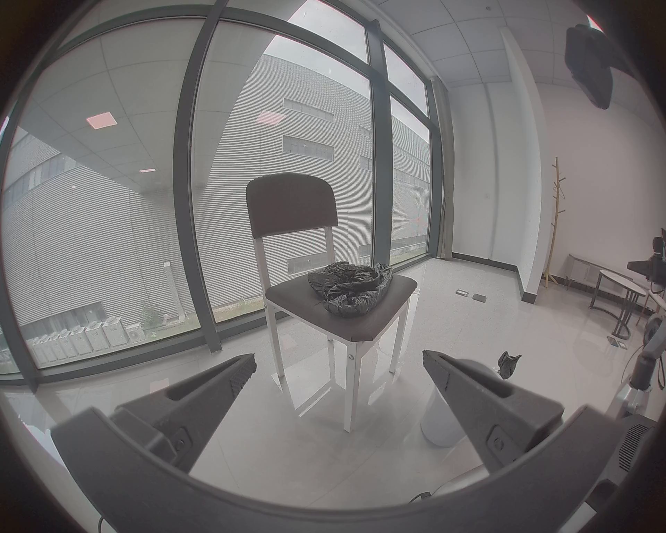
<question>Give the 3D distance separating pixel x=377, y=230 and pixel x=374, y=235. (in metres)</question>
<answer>0.06 metres</answer>
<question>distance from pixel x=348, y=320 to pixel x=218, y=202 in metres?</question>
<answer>0.90 metres</answer>
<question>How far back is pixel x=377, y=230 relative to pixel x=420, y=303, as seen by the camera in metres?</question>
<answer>0.33 metres</answer>
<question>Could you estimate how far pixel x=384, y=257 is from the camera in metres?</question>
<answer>1.65 metres</answer>
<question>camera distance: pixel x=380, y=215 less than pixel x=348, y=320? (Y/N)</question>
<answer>N</answer>
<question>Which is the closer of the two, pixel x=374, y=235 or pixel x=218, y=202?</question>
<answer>pixel x=218, y=202</answer>
